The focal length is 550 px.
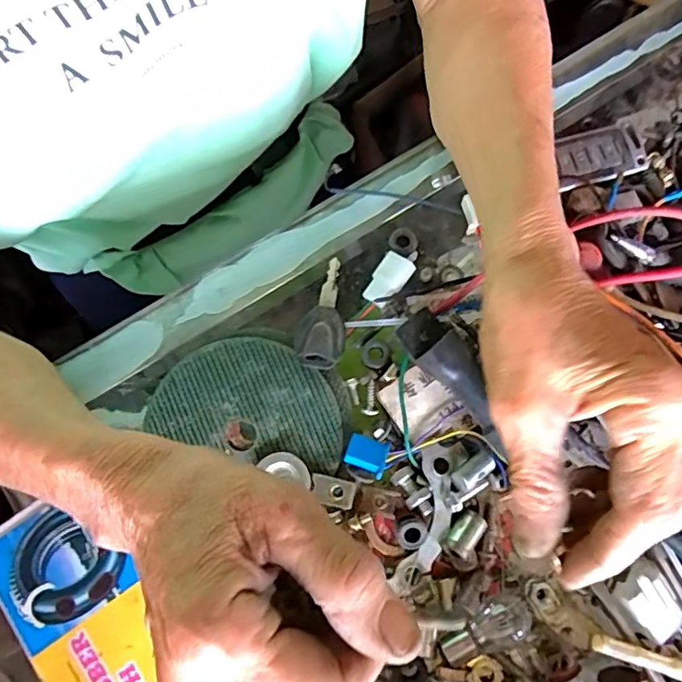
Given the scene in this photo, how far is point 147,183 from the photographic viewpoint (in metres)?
0.347

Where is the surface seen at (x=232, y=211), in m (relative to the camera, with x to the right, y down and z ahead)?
(-0.085, -0.102, 0.429)

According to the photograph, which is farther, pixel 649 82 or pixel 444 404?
pixel 649 82

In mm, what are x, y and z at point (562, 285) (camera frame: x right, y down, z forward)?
(85, -21, 211)

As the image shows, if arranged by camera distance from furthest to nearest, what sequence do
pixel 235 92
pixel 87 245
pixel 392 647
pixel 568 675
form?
pixel 87 245, pixel 235 92, pixel 568 675, pixel 392 647

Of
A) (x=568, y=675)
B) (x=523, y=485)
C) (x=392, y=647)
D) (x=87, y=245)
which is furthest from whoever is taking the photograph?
(x=87, y=245)

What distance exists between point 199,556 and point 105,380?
0.170m

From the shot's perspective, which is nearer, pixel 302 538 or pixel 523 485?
pixel 302 538

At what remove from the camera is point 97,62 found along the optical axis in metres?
0.243

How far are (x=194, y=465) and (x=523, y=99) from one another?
8.79 inches

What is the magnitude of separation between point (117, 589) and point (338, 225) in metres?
0.224

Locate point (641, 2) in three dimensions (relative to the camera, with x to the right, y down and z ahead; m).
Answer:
(0.574, -0.646, 1.048)

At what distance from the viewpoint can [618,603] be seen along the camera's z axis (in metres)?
0.268

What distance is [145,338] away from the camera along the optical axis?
31.3 cm

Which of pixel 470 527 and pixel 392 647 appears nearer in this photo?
pixel 392 647

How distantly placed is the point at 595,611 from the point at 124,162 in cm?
35.0

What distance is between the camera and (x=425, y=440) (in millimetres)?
287

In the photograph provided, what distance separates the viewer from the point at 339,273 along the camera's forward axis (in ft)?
1.018

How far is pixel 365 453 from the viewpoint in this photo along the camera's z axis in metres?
0.283

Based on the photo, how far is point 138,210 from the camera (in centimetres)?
36.9

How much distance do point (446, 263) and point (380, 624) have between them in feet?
0.664

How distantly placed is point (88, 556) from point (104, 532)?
0.214 feet

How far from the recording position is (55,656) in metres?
0.258
